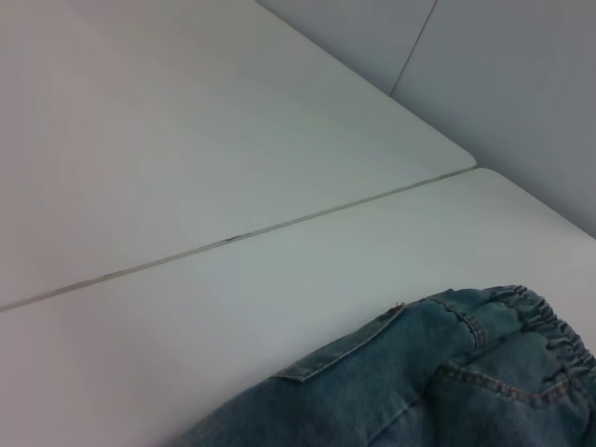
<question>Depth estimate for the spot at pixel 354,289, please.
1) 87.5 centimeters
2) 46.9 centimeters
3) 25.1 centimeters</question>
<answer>2</answer>
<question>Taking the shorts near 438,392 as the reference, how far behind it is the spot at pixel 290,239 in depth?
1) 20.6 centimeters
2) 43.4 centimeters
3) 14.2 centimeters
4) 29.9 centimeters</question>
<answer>3</answer>
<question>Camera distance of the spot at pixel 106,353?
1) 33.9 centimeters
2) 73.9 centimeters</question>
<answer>1</answer>
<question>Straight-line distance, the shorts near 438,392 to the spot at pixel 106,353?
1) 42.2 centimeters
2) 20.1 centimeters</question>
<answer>2</answer>
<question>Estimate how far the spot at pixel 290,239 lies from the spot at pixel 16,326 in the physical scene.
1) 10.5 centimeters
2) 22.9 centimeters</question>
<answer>2</answer>
